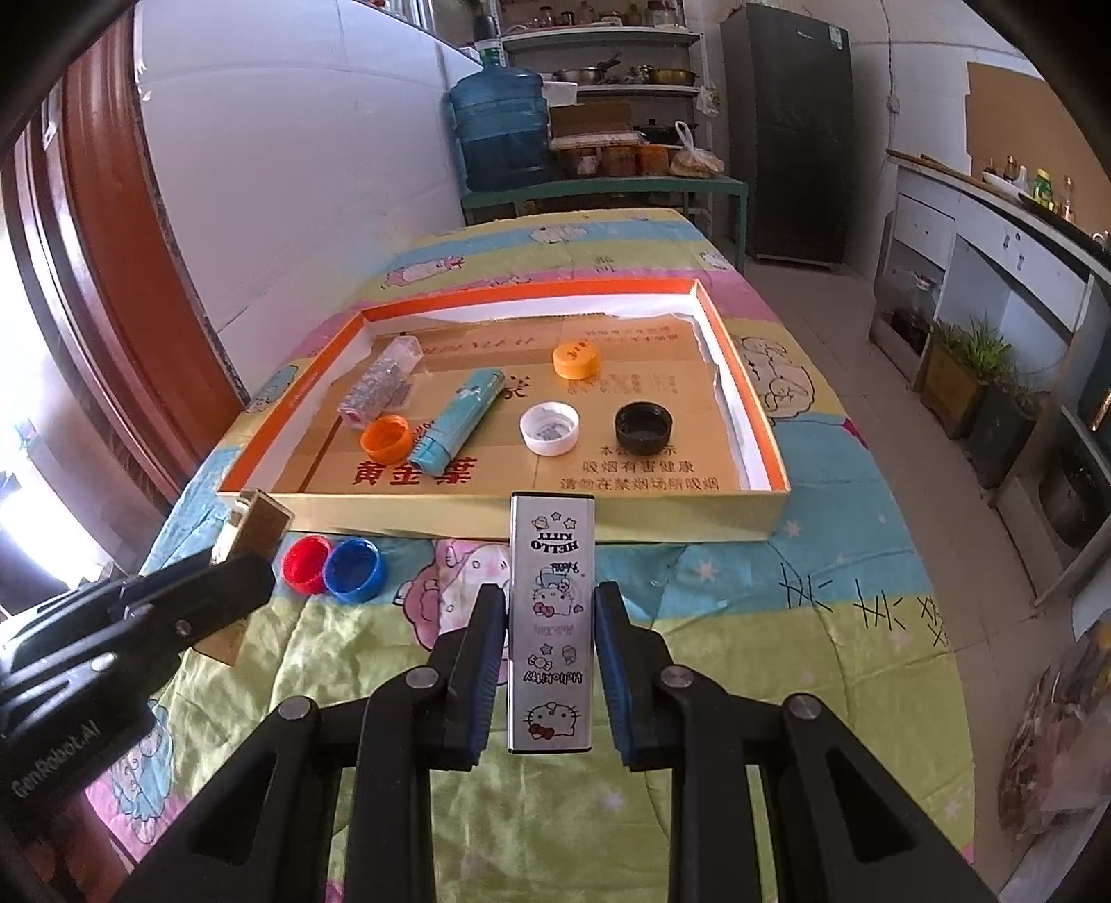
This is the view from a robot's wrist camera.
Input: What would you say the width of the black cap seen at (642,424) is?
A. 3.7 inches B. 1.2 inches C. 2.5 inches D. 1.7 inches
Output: B
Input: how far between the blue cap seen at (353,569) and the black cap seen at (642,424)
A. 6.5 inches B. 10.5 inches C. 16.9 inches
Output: A
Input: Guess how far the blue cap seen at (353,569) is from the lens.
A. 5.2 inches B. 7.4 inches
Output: B
